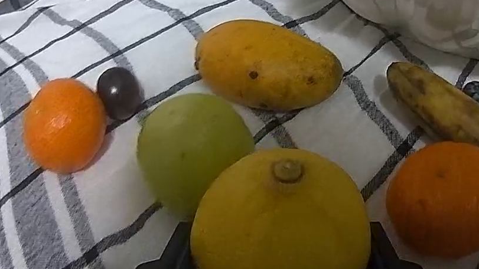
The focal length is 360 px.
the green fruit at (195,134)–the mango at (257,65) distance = 5.4 centimeters
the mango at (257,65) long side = 7.5 centimeters
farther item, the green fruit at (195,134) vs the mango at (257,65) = the mango
